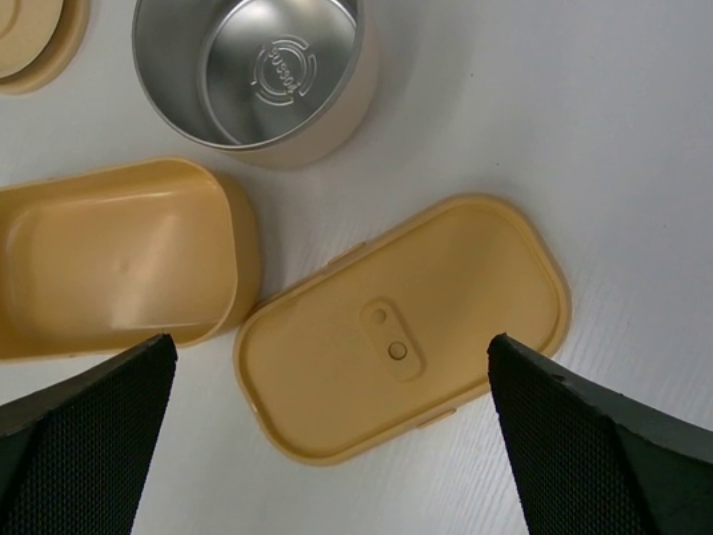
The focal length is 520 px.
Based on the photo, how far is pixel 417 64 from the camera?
0.945 feet

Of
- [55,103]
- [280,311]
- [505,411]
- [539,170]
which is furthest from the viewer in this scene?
[55,103]

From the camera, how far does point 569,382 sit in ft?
0.354

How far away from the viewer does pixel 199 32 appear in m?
0.290

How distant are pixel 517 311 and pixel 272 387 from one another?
0.466ft

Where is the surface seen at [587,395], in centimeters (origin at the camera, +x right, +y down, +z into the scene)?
(4.4, 2.4, 10.0)

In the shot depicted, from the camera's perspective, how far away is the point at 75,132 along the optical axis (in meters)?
0.331

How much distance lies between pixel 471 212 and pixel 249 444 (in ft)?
0.608

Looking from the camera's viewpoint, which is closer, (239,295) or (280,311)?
(239,295)

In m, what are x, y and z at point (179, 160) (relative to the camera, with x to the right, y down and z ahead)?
(-0.094, -0.056, 0.274)

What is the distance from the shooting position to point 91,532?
0.097 metres

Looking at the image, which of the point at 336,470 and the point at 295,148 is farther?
the point at 336,470

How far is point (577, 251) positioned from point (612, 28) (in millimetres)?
115

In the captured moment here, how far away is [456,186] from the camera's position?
0.284 metres

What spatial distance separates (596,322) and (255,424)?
0.651ft

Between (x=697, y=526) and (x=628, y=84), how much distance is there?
0.842 feet

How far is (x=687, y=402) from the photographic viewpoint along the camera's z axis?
262 millimetres

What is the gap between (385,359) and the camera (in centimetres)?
28.4

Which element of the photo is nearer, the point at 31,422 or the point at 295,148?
the point at 31,422

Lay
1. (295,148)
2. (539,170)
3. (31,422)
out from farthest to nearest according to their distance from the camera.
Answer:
(539,170)
(295,148)
(31,422)

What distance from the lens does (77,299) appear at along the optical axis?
1.069 feet

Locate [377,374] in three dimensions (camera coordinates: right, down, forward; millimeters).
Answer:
(12, 58, 285)
